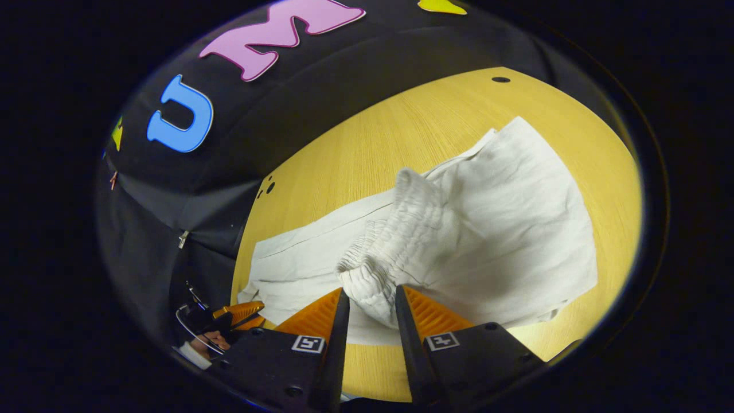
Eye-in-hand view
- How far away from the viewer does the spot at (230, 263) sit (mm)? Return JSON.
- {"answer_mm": 681}
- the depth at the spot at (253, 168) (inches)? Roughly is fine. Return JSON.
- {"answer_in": 22}
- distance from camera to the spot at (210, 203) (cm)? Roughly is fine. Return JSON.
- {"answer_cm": 56}
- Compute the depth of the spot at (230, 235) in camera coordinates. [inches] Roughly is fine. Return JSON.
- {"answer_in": 27}
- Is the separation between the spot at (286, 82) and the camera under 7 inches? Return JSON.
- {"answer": false}
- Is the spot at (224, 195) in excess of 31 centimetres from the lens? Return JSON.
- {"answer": true}
